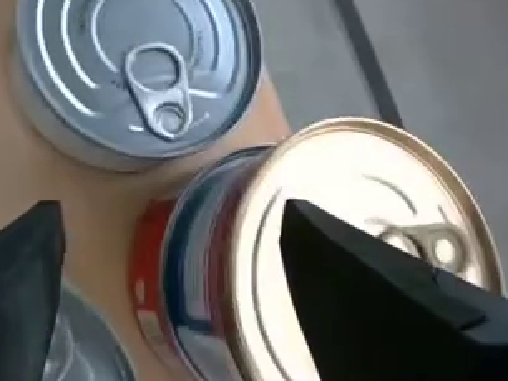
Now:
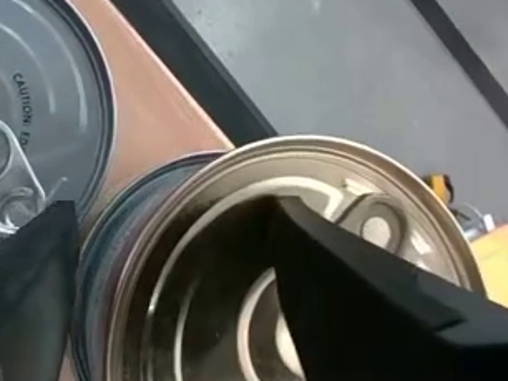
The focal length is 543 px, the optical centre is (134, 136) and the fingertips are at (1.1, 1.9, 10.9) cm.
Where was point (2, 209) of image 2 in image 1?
[160, 113]
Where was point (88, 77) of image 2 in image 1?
[244, 57]
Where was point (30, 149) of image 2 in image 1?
[192, 84]
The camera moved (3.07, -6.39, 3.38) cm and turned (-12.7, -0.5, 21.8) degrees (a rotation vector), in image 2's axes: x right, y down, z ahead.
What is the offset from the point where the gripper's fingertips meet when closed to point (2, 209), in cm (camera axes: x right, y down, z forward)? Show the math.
In image 1: (160, 113)
Lens distortion: small
Without the rotation = (160, 113) rotated by (12.7, 0.5, -21.8) degrees = (132, -17)
Disparity in y = -17 − 209 = -226 px
Pixels from centre = -17 − 136 = -153 px
Depth = (focal length × move down − pixels from centre × move ahead) ÷ disparity = (543 × (-6.39) − (-153) × 3.38) ÷ (-226) = (-3469.77 − (-517.14)) ÷ (-226) = -2952.63 ÷ (-226) = 13.1 cm
Right of the camera = (x − centre x) × depth ÷ focal length = (2 − 134) × 13.1 ÷ 543 = -3.2 cm
Down from the camera = (y − centre y) × depth ÷ focal length = (209 − 136) × 13.1 ÷ 543 = 1.8 cm
From the fingertips = (right, down, depth) − fingertips = (-3.2, 1.8, 13.1) − (1.1, 1.9, 10.9) = (-4.3, -0.1, 2.2) cm
Is that point where the fingertips would close? no
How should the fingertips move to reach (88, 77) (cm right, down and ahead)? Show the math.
In image 1: (244, 57)
Lens distortion: small
Without the rotation = (244, 57) rotated by (12.7, 0.5, -21.8) degrees = (193, -109)
Disparity in y = -109 − 77 = -186 px
Pixels from centre = -109 − 136 = -245 px
Depth = (focal length × move down − pixels from centre × move ahead) ÷ disparity = (543 × (-6.39) − (-245) × 3.38) ÷ (-186) = (-3469.77 − (-828.1)) ÷ (-186) = -2641.67 ÷ (-186) = 14.2 cm
Right of the camera = (x − centre x) × depth ÷ focal length = (88 − 134) × 14.2 ÷ 543 = -1.2 cm
Down from the camera = (y − centre y) × depth ÷ focal length = (77 − 136) × 14.2 ÷ 543 = -1.5 cm
From the fingertips = (right, down, depth) − fingertips = (-1.2, -1.5, 14.2) − (1.1, 1.9, 10.9) = (-2.3, -3.4, 3.3) cm
Is that point where the fingertips would close? no
